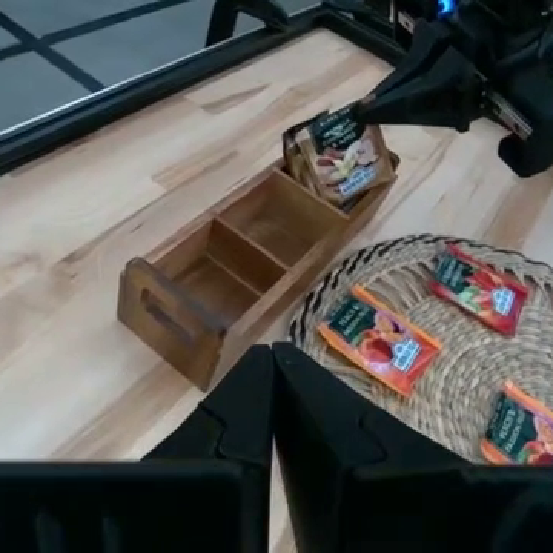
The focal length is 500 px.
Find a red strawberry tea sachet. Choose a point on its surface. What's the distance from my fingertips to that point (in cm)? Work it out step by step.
Where the fingertips would meet: at (274, 369), depth: about 11.0 cm
Red strawberry tea sachet: at (487, 292), depth: about 40.7 cm
Ahead = object depth - fingertip depth = 40.7 - 11.0 = 29.7 cm
Right of the fingertips: about 20.3 cm
Down from the fingertips: about -1.0 cm
Straight-line distance = sqrt(ahead^2 + right^2 + down^2) = sqrt(29.7^2 + 20.3^2 + (-1.0)^2) = 36.0 cm
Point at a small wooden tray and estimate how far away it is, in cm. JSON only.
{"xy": [217, 294], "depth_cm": 35.5}
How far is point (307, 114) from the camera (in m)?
0.540
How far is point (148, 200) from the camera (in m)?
0.409
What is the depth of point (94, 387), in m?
0.301
